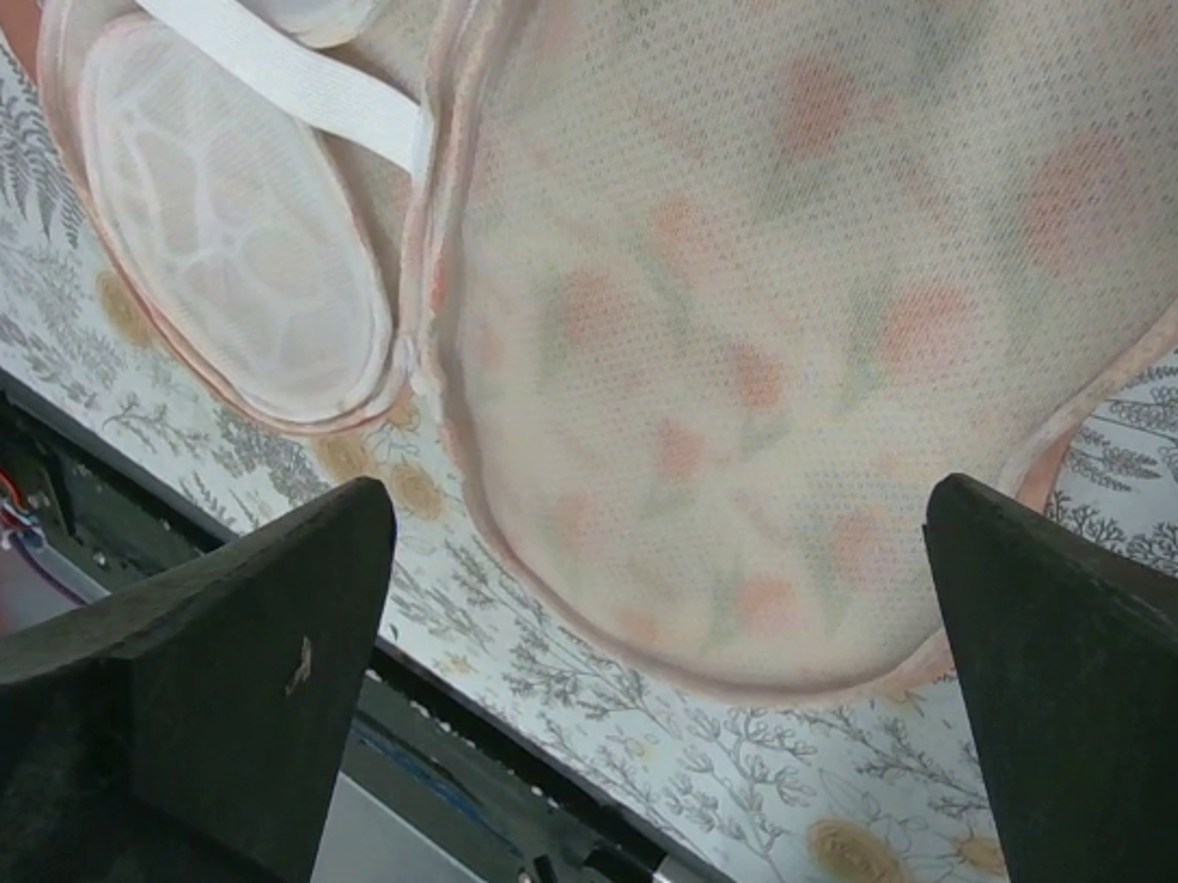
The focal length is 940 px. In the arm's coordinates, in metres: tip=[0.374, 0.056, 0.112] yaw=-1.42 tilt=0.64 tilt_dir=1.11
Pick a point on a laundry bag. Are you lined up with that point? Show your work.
Laundry bag: at (864, 218)
Going straight down, the gripper lands at: (891, 263)
Gap right in the picture ≈ -0.008 m
Gap up in the picture ≈ 0.009 m
Picture right, in the arm's axes = (cos(yaw), sin(yaw)) = (cos(-1.42), sin(-1.42)) = (0.150, -0.989)
Picture up, in the arm's axes = (-sin(yaw), cos(yaw)) = (0.989, 0.150)
Move = gap right × picture right + gap up × picture up = -0.008 × (0.150, -0.989) + 0.009 × (0.989, 0.150) = (0.008, 0.009) m
New position = tip + move = (0.374, 0.056) + (0.008, 0.009) = (0.382, 0.065) m
Length of the move = √(0.008² + 0.009²) = 0.012 m
Lined up (within 0.02 m)? 0.012 < 0.02, so yes
